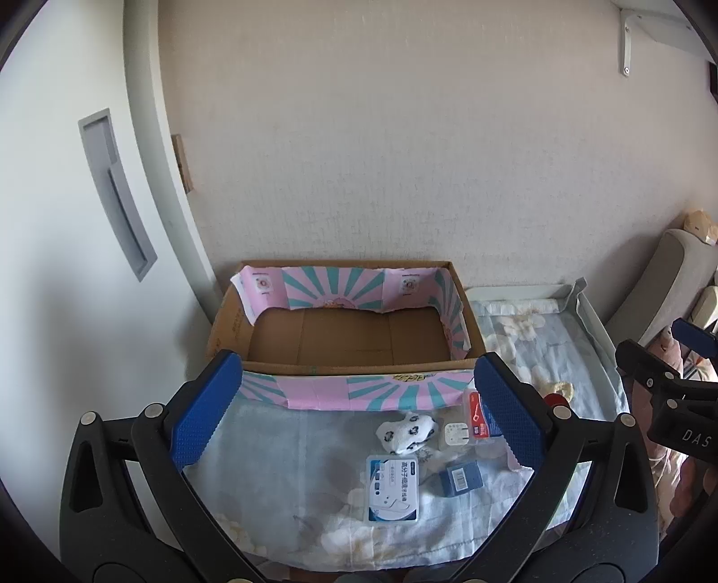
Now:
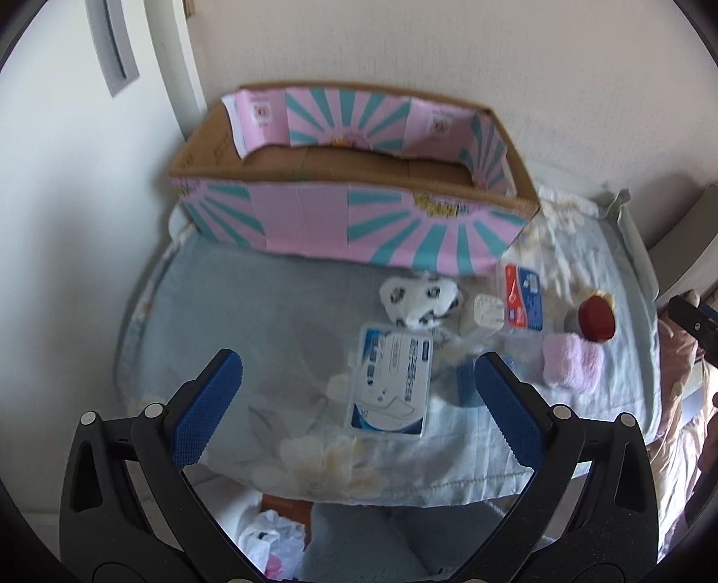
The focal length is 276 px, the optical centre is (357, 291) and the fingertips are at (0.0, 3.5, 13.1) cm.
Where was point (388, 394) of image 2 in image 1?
[390, 498]
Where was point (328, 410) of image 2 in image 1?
[351, 512]
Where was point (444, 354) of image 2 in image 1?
[428, 465]
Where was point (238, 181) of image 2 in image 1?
[267, 374]
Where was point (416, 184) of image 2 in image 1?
[393, 369]
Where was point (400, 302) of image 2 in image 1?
[391, 440]
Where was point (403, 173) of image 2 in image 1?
[383, 331]
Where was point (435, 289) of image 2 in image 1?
[415, 428]
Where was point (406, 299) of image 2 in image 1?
[395, 438]
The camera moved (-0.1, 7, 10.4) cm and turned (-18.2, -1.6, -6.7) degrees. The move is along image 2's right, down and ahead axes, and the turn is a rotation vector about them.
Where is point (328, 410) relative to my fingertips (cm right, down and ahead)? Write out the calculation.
In image 1: (351, 512)
Lens distortion: too large to triangulate
Estimated depth ≈ 19.4 cm
Right of the camera ≈ -2.2 cm
Down from the camera ≈ 8.9 cm
From the fingertips = (right, down, depth) − fingertips = (-2.2, 8.9, 19.4) − (0.0, 3.5, 13.1) = (-2.2, 5.4, 6.3) cm
Would the fingertips close on that exact spot? no
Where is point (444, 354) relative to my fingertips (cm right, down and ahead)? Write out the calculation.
In image 1: (428, 465)
Lens distortion: too large to triangulate
Estimated depth ≈ 21.7 cm
Right of the camera ≈ 7.2 cm
Down from the camera ≈ 5.2 cm
From the fingertips = (right, down, depth) − fingertips = (7.2, 5.2, 21.7) − (0.0, 3.5, 13.1) = (7.2, 1.7, 8.6) cm
Would the fingertips close on that exact spot? no
